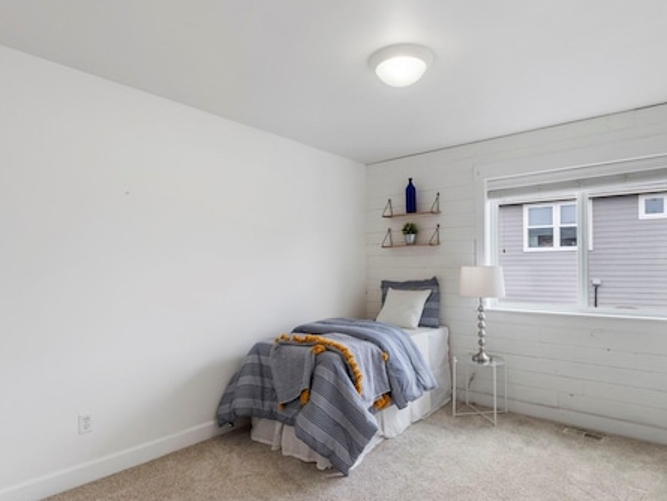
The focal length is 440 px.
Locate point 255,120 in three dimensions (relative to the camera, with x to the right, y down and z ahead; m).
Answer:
(-0.61, -1.02, 3.50)

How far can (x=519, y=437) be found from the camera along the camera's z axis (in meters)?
3.21

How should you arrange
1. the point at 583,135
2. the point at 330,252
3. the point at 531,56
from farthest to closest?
the point at 330,252
the point at 583,135
the point at 531,56

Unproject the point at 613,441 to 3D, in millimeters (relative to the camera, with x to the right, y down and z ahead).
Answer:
(2020, 1379, 3104)

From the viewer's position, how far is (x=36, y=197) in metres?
2.44

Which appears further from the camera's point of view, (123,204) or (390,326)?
(390,326)

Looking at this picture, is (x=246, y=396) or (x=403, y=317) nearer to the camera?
(x=246, y=396)

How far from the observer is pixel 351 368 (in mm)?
2818

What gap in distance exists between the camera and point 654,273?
326cm

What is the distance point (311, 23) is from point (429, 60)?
69 cm

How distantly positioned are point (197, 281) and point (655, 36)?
10.1ft

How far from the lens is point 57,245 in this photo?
2.52m

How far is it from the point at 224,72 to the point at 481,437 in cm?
307

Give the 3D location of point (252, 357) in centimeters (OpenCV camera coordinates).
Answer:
(-60, 80, 323)

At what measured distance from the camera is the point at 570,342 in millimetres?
3484

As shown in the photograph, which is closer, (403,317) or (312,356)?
(312,356)

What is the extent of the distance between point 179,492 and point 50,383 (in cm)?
95

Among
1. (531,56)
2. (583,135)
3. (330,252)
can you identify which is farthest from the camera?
(330,252)

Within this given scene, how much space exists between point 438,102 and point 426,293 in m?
1.78

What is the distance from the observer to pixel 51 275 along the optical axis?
98.0 inches

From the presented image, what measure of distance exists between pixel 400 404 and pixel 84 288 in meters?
2.17

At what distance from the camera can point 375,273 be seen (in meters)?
4.77

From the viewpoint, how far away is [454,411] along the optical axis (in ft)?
12.2
